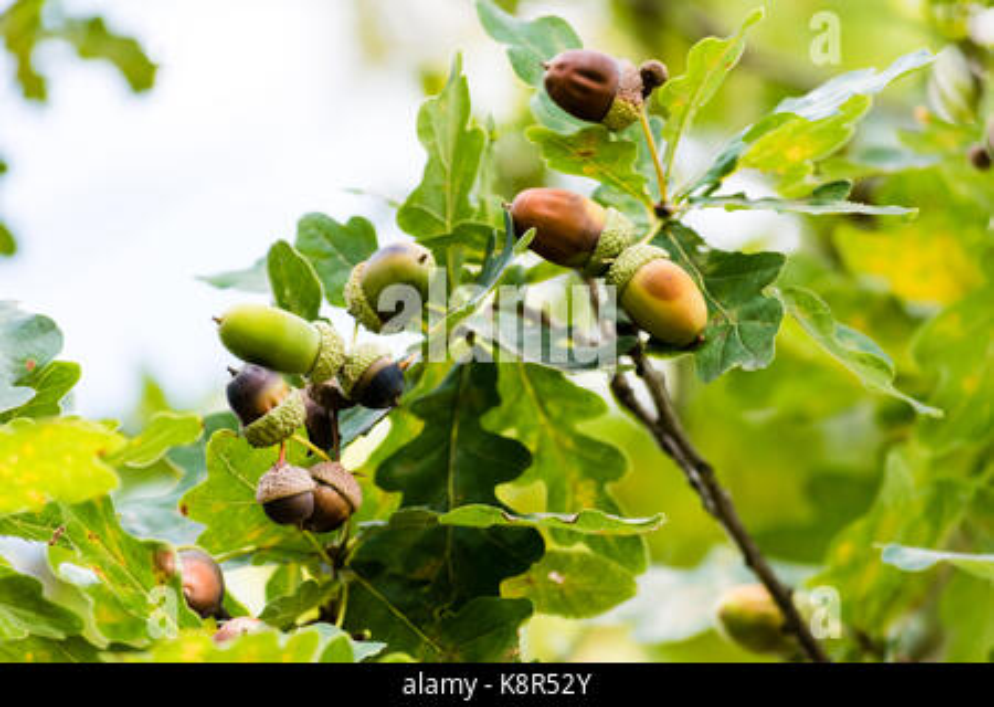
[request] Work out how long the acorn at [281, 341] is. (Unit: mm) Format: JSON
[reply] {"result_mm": 28}
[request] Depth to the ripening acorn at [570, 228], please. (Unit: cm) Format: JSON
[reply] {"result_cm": 42.2}
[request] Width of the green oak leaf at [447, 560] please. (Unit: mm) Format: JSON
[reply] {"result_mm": 39}
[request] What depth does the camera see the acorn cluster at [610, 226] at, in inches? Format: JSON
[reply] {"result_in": 16.9}
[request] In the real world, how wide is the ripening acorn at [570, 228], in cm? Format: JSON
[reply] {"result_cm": 1.6}
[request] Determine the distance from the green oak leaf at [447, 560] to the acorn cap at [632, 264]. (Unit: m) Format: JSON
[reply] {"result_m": 0.080}
